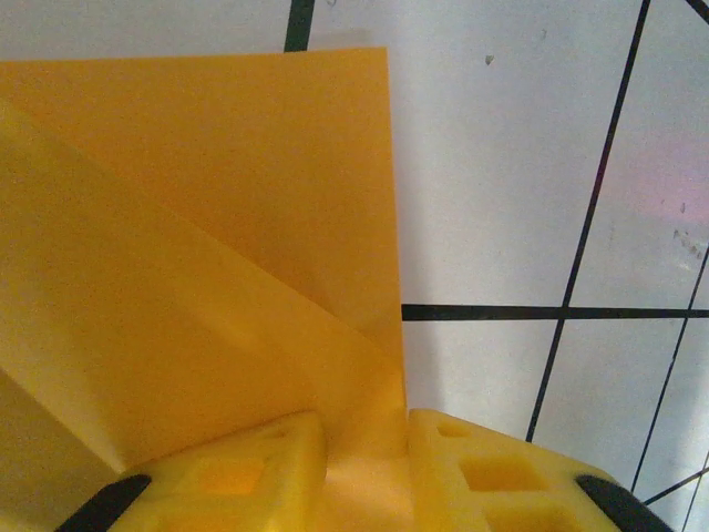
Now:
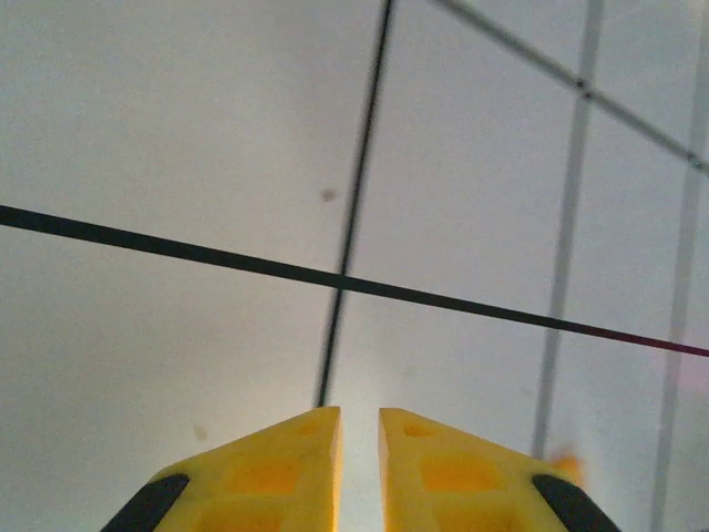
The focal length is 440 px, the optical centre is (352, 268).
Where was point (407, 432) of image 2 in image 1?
on the gripper
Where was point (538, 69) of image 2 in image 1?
out of view
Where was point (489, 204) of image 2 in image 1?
out of view
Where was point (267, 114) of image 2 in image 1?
out of view
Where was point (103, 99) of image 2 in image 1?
out of view
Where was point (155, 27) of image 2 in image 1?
out of view
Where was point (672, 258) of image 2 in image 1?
out of view
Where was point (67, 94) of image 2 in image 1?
out of view
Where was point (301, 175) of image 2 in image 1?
out of view
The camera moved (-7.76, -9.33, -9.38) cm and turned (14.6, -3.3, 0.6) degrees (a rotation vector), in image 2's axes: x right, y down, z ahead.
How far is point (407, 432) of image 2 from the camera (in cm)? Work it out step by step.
Same point in image 1: it moves with the camera, so can't triangulate
Estimated depth ≈ 7.8 cm
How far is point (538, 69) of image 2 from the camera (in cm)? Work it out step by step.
Same point in image 1: out of view, so can't triangulate
Estimated depth ≈ 17.0 cm
